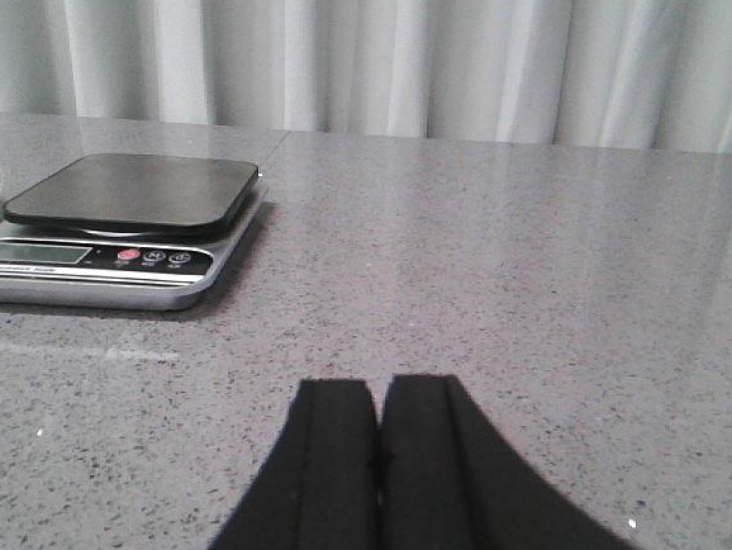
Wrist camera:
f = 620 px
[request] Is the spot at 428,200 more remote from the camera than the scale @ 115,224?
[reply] yep
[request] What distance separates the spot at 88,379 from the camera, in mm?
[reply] ~286 millimetres
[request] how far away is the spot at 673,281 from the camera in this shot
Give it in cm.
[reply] ~41.4 centimetres
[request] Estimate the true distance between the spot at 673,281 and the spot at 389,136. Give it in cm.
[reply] ~44.1 centimetres
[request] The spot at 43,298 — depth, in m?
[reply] ~0.335 metres
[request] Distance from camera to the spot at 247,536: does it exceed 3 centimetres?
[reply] yep
